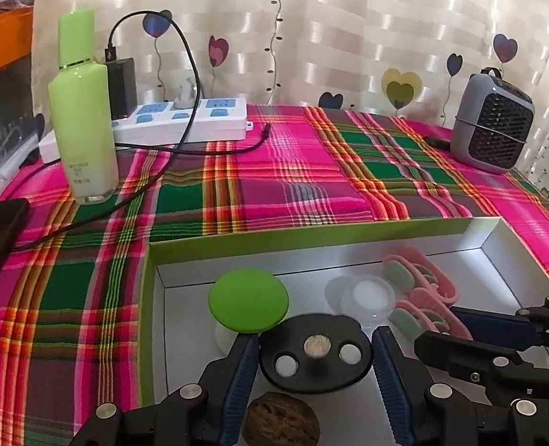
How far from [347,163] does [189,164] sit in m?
0.15

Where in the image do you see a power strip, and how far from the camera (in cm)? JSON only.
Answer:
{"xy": [210, 126], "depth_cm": 29.0}

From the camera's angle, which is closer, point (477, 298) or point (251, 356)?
point (251, 356)

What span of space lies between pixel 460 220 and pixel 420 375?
0.447 feet

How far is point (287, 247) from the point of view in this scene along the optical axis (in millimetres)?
153

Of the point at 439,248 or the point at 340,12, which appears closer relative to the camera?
the point at 439,248

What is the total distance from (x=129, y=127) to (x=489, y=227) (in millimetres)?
343

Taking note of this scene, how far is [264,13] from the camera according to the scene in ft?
1.11

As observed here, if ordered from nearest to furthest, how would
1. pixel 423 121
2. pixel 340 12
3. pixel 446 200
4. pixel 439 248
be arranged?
pixel 439 248
pixel 446 200
pixel 340 12
pixel 423 121

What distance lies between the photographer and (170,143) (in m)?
0.29

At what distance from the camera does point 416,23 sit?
0.37 metres

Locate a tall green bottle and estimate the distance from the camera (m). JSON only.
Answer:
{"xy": [82, 114], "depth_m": 0.169}

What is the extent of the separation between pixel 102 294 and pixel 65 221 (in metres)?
0.09

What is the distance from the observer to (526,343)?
0.324ft

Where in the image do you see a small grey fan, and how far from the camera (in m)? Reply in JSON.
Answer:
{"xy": [492, 124], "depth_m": 0.284}

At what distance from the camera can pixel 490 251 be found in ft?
0.62

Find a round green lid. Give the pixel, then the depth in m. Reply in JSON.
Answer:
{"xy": [249, 304], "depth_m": 0.118}

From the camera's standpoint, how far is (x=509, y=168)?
316 mm

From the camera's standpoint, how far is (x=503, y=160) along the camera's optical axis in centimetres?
31.0

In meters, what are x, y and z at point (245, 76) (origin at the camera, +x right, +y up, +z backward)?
(-0.048, 0.216, -0.398)

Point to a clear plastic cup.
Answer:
(370,298)

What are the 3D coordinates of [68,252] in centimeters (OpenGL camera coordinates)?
(-14.6, -1.5, -17.1)

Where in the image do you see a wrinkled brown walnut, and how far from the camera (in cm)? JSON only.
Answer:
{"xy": [280, 431], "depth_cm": 8.5}
